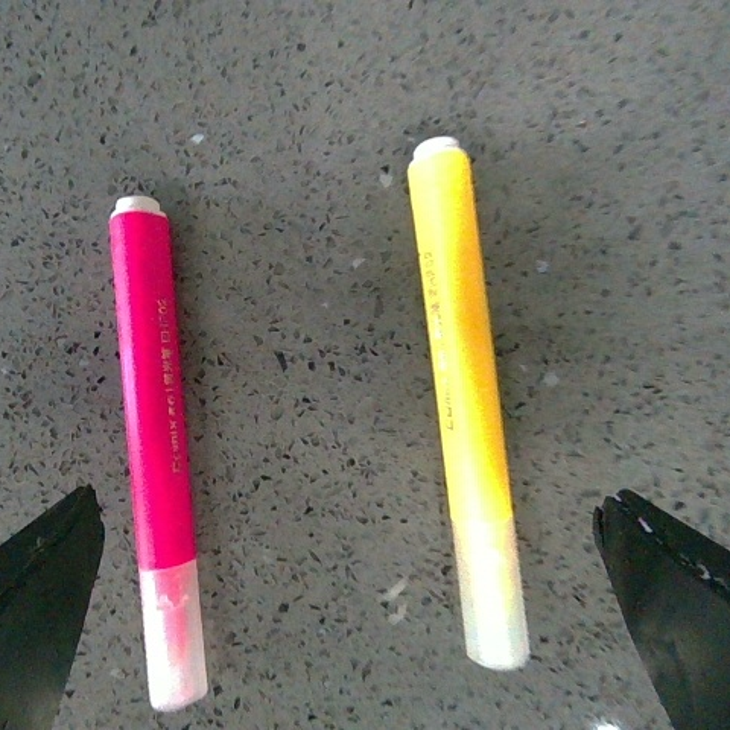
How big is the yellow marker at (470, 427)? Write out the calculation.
Physical size ≈ 12.7 cm
Edges: (435, 139), (500, 667)
Size in the image = √((500 − 435)² + (667 − 139)²) = 532 px
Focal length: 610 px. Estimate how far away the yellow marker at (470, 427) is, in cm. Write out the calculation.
Distance = focal length × physical size ÷ size in the image = 610 × 12.7 ÷ 532 = 14.6 cm
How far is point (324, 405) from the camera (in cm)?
16.0
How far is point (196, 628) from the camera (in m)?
0.15
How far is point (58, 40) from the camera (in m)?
0.17
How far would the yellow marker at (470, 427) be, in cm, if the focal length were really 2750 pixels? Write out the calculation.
Distance = focal length × physical size ÷ size in the image = 2750 × 12.7 ÷ 532 = 65.6 cm
